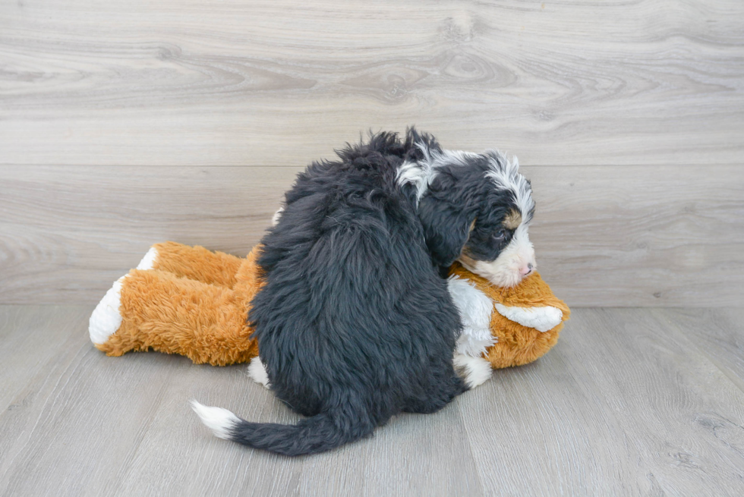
Question: For a two-finger grasp, how wide is the black and white puppy at <378, 287>?
A: 15 centimeters B: 26 centimeters C: 44 centimeters
Answer: B: 26 centimeters

